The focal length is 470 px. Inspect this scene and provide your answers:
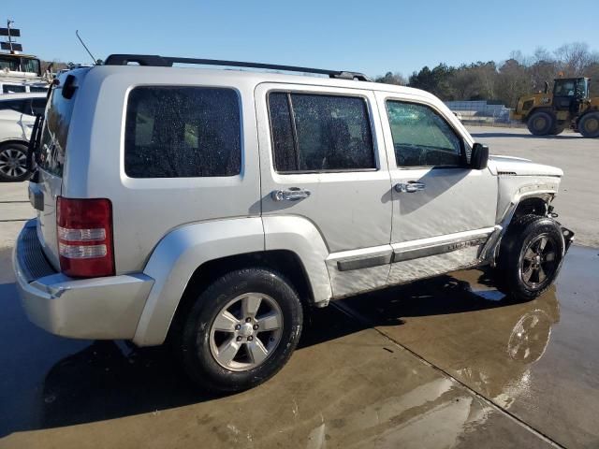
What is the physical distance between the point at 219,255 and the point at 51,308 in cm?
87

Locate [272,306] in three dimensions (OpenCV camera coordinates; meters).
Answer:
(-0.17, 0.51, 2.92)

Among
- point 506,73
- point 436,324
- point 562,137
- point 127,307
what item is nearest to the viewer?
point 127,307

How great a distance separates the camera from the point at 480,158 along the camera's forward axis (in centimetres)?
365

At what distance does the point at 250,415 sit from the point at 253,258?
908 millimetres

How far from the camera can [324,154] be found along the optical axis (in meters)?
3.07

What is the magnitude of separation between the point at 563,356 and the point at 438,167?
1664 mm

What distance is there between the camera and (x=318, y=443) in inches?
97.9

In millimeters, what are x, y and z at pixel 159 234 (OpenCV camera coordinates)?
(-742, 52, 2490)

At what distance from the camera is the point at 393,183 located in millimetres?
3305

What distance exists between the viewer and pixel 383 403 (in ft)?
9.26

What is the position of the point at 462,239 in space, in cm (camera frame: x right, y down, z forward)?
(133, 13, 381)

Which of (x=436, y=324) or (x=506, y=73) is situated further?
(x=506, y=73)

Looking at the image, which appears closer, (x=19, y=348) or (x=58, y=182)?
(x=58, y=182)

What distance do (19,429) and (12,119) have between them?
26.3 ft

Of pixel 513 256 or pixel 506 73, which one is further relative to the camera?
pixel 506 73

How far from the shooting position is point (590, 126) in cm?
2528

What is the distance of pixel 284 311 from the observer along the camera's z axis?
293cm

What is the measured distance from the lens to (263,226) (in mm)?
2742

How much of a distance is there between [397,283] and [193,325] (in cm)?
162

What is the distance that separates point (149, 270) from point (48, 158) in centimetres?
103

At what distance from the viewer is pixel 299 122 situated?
2980 millimetres

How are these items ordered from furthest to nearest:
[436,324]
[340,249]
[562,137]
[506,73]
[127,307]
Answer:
[506,73] → [562,137] → [436,324] → [340,249] → [127,307]
